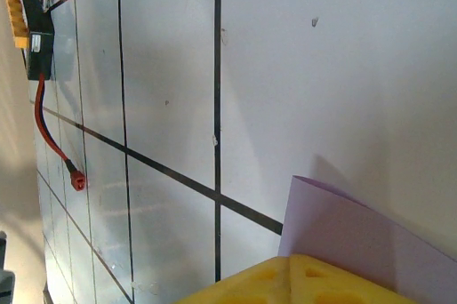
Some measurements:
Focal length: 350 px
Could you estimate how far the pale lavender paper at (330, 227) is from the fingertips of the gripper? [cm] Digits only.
2
